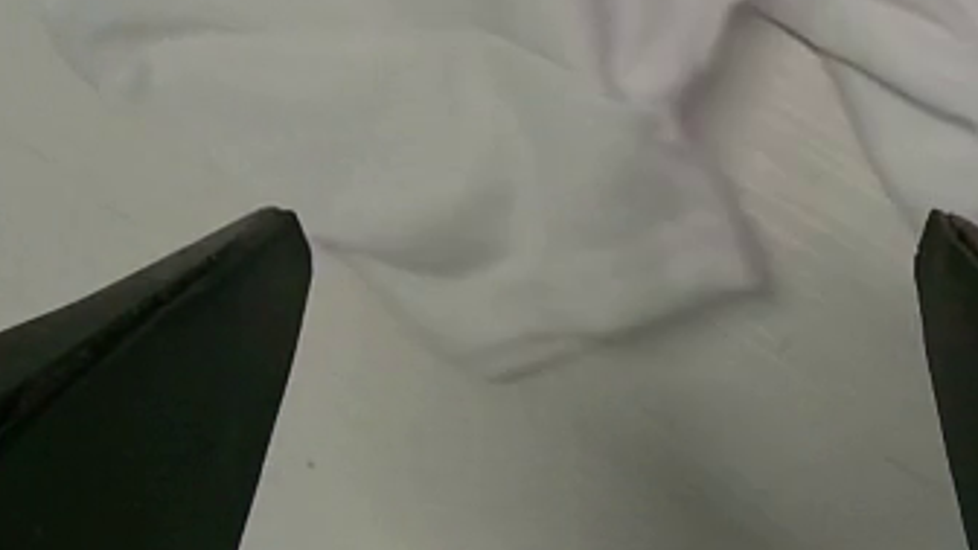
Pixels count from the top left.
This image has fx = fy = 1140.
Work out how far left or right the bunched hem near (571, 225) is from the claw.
1.5 centimeters to the left.
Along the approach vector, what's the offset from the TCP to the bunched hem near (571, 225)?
About 6.9 centimeters.
